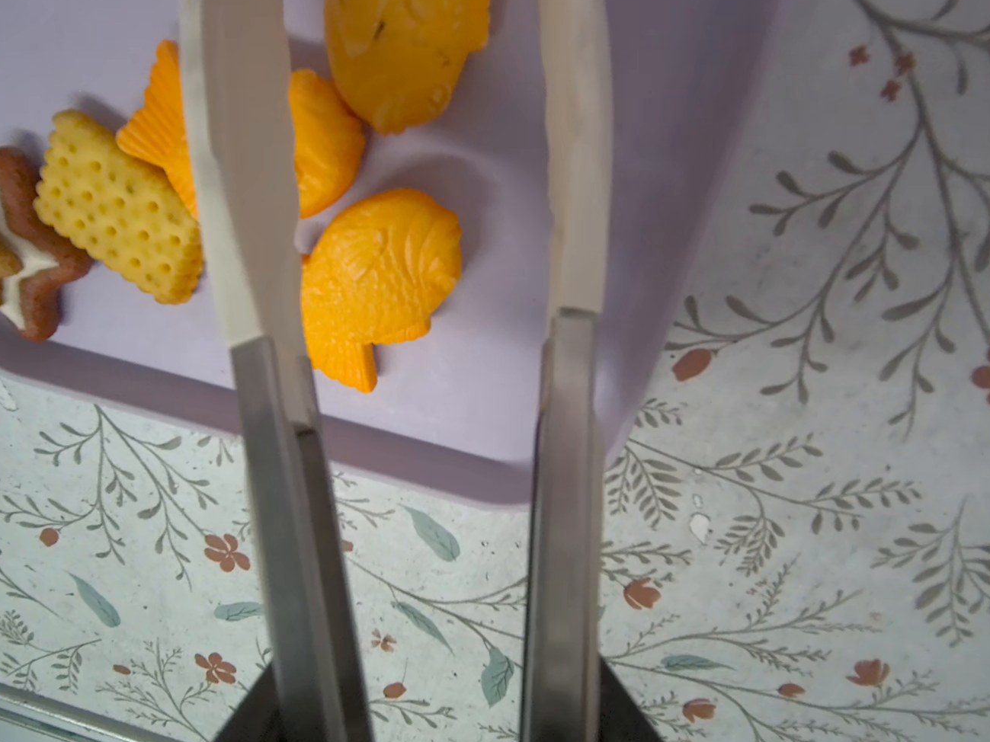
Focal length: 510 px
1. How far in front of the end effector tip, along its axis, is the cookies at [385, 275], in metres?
About 0.06 m.
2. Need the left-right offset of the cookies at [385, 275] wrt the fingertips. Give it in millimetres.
15 mm to the left.
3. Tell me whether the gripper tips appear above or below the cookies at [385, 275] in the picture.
Below.
